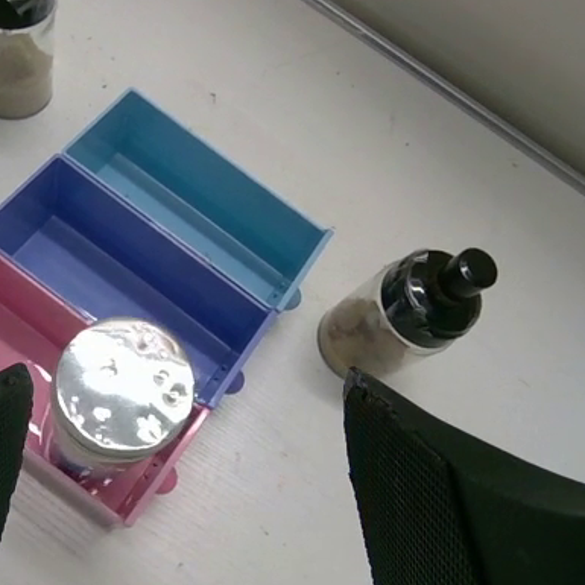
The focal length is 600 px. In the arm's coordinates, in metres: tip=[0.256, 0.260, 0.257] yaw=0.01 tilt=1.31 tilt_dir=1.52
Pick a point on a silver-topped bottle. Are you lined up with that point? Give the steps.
Silver-topped bottle: at (123, 388)
Where the gripper would land, going straight down: (134, 449)
Gap right in the picture ~ -0.006 m
Gap up in the picture ~ 0.023 m
Picture right, in the arm's axes = (cos(yaw), sin(yaw)) = (cos(0.01), sin(0.01)) = (1.000, 0.010)
Picture up, in the arm's axes = (-sin(yaw), cos(yaw)) = (-0.010, 1.000)
Move = gap right * picture right + gap up * picture up = -0.006 * (1.000, 0.010) + 0.023 * (-0.010, 1.000) = (-0.006, 0.023) m
Goal = tip + move = (0.256, 0.260) + (-0.006, 0.023) = (0.250, 0.283) m
Distance to move = sqrt((-0.006)**2 + 0.023**2) = 0.024 m
Lined up (within 0.02 m)? 0.024 >= 0.02, so no
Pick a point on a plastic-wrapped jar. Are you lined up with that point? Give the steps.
Plastic-wrapped jar: at (5, 2)
Where the gripper would land, going straight down: (134, 449)
Gap right in the picture ~ -0.089 m
Gap up in the picture ~ 0.268 m
Picture right, in the arm's axes = (cos(yaw), sin(yaw)) = (cos(0.01), sin(0.01)) = (1.000, 0.010)
Picture up, in the arm's axes = (-sin(yaw), cos(yaw)) = (-0.010, 1.000)
Move = gap right * picture right + gap up * picture up = -0.089 * (1.000, 0.010) + 0.268 * (-0.010, 1.000) = (-0.092, 0.267) m
Goal = tip + move = (0.256, 0.260) + (-0.092, 0.267) = (0.164, 0.527) m
Distance to move = sqrt((-0.092)**2 + 0.267**2) = 0.282 m
Lined up (within 0.02 m)? 0.282 >= 0.02, so no
